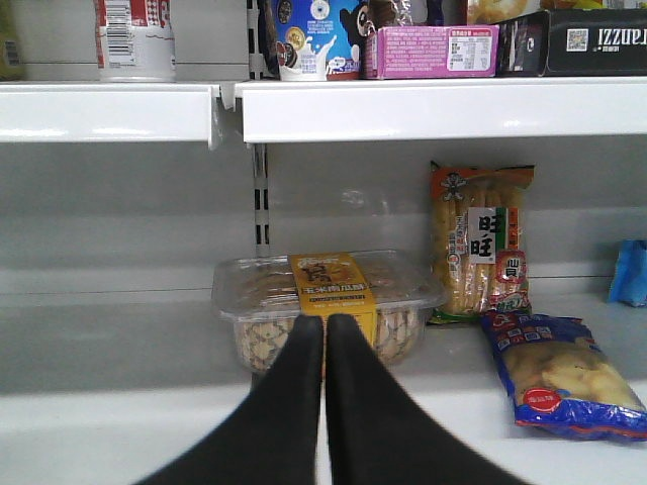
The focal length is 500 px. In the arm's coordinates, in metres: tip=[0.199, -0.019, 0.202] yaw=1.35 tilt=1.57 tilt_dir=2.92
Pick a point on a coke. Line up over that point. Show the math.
Coke: pixel (134, 40)
Spot straight below the gripper: below the picture
Gap right in the picture: about -0.127 m
Gap up in the picture: about 0.263 m
Picture right, in the arm's axes = (cos(yaw), sin(yaw)) = (cos(1.35), sin(1.35)) = (0.219, 0.976)
Picture up, in the arm's axes = (-sin(yaw), cos(yaw)) = (-0.976, 0.219)
Move = gap right * picture right + gap up * picture up = -0.127 * (0.219, 0.976) + 0.263 * (-0.976, 0.219) = (-0.285, -0.066) m
Goal = tip + move = (0.199, -0.019) + (-0.285, -0.066) = (-0.086, -0.085) m
Length of the move = sqrt((-0.285)^2 + (-0.066)^2) = 0.293 m
Lined up already (within 0.02 m)? 0.293 >= 0.02, so no
